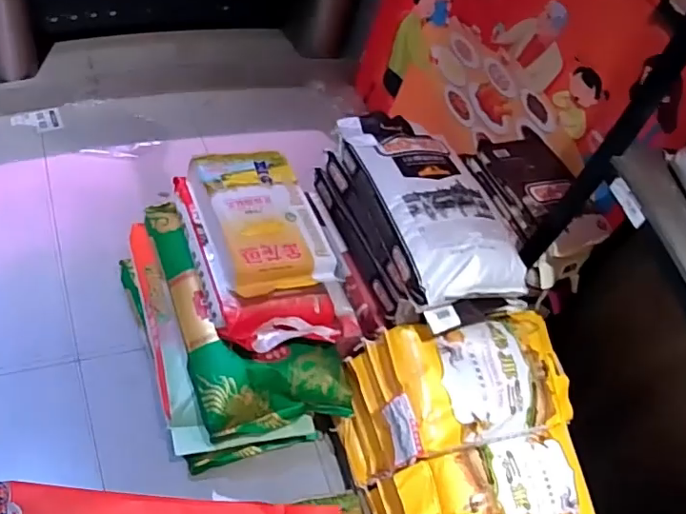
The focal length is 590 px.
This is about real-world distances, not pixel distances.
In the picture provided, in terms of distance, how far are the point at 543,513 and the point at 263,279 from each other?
0.81m

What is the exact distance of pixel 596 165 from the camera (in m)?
1.11

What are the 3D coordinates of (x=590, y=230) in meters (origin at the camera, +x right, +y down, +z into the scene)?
(0.667, -0.096, 1.465)

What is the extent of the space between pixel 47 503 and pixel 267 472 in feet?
3.44

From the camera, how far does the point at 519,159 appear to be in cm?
163.7

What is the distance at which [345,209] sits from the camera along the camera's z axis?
1.42m

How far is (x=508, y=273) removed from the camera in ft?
4.00

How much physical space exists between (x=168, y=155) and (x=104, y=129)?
0.28 m

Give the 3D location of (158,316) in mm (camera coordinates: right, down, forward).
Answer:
(-458, 145, 1400)

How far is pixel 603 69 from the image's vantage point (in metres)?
1.47

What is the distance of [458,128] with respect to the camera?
6.716 ft

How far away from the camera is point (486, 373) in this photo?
1.25 m

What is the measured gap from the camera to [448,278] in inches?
45.66

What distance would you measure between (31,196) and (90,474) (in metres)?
0.96

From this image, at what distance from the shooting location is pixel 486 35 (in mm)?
1809

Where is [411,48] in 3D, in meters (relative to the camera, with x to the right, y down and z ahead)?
(0.304, -0.797, 2.151)

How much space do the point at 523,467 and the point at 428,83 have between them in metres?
1.40

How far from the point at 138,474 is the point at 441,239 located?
934 millimetres
